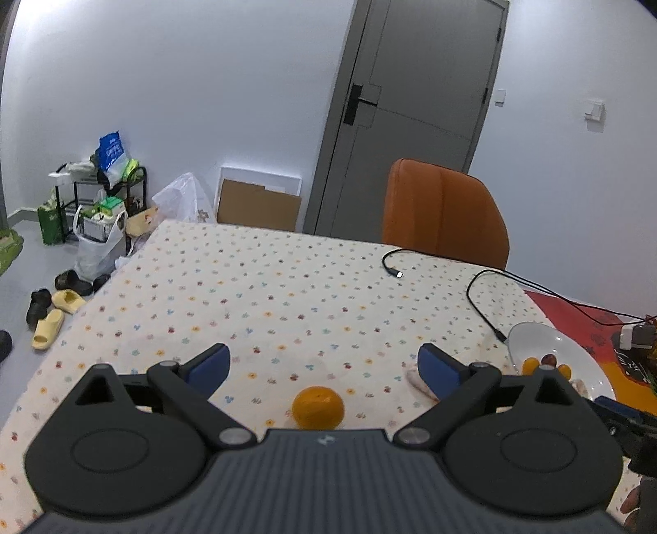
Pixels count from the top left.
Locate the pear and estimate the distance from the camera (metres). no pear visible
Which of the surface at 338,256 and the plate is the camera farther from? the surface at 338,256
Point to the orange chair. 444,214
